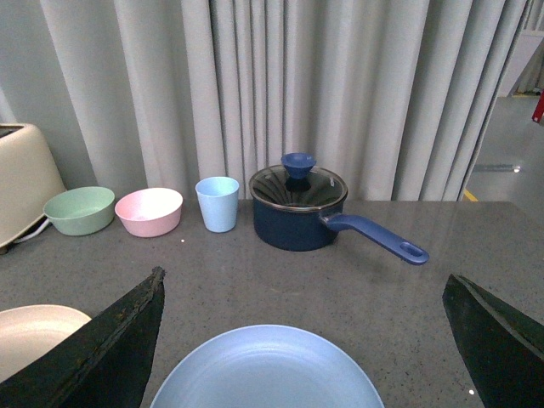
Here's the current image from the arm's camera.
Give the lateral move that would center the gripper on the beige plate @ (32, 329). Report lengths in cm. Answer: 29.7 cm to the left.
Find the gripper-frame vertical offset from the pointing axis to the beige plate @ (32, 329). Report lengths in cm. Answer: 25.9 cm down.
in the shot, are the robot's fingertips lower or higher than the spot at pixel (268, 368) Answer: Higher.
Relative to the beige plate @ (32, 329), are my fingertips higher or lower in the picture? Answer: Higher.
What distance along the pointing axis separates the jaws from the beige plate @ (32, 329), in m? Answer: Approximately 0.199 m.
